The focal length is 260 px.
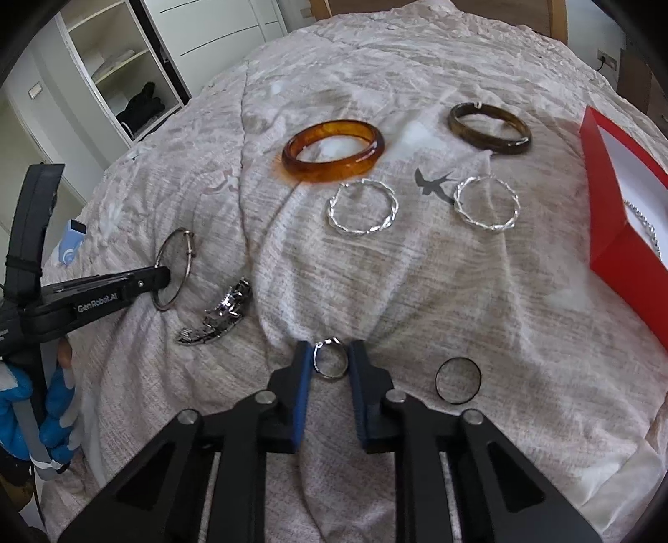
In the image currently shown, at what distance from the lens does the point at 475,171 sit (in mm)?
128

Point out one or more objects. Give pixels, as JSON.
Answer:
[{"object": "open red box", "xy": [626, 234]}, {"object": "dark brown bangle", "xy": [491, 128]}, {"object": "small silver ring", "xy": [331, 360]}, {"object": "amber bangle", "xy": [334, 151]}, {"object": "dark ring", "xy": [458, 381]}]

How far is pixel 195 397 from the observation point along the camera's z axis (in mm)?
116

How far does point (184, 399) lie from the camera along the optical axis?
11.8 centimetres

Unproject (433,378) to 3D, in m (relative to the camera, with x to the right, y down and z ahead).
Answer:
(0.040, 0.037, 0.089)

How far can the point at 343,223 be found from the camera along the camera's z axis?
0.134 meters

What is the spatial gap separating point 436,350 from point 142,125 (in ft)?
4.563

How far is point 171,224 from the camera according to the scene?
0.587 feet

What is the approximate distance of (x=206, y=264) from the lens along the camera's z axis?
152mm

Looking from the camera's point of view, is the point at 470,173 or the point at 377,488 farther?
the point at 470,173

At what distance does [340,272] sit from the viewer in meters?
0.120

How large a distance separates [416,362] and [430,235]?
0.060 metres

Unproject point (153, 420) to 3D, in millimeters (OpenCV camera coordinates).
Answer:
(-110, 86, 113)

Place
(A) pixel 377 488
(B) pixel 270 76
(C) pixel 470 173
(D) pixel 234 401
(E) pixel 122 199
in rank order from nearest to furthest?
(A) pixel 377 488, (D) pixel 234 401, (C) pixel 470 173, (E) pixel 122 199, (B) pixel 270 76

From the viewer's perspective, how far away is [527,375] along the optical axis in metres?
0.074

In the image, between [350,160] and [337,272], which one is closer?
[337,272]

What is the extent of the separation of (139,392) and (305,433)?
0.124 meters
